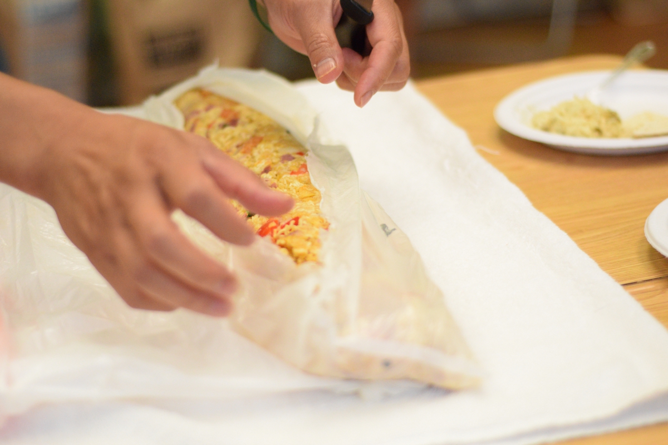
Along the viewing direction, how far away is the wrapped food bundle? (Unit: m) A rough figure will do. 0.58 meters
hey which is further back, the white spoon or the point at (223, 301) the white spoon
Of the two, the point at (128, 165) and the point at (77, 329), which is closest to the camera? the point at (128, 165)
